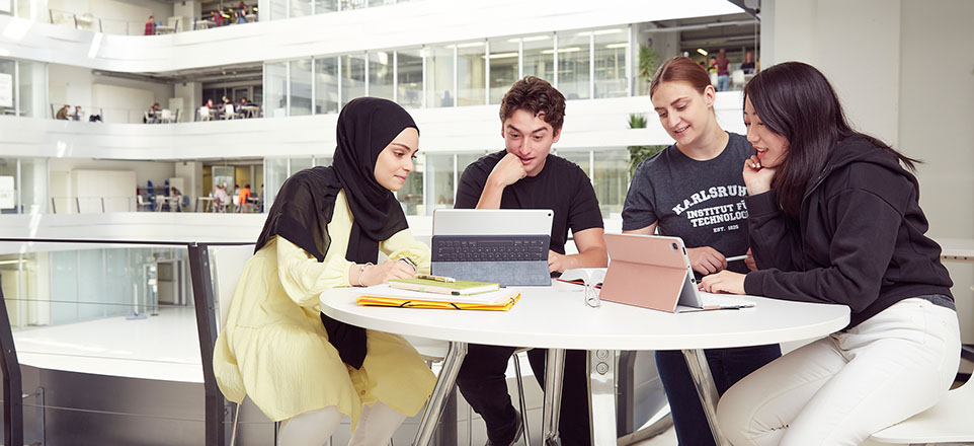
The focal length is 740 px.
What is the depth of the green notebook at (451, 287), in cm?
167.0
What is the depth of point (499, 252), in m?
1.953
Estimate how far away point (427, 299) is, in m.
1.604
